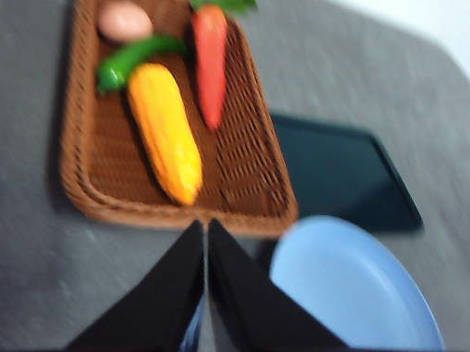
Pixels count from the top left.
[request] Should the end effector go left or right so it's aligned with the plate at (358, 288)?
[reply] The answer is right.
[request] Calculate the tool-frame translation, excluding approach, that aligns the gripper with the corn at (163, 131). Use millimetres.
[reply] The alignment correction needed for the corn at (163, 131) in gripper coordinates is 36 millimetres left and 54 millimetres down.
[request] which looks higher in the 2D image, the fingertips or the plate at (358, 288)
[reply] The fingertips are higher in the 2D image.
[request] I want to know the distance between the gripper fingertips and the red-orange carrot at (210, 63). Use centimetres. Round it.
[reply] 35 centimetres in a straight line.
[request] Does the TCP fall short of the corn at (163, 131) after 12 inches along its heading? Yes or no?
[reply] no
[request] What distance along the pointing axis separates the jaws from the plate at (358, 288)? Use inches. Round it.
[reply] Around 9 inches forward.
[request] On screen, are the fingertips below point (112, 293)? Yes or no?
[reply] No.
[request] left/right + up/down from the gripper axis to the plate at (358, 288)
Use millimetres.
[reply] Move the gripper 151 millimetres right and 228 millimetres down.
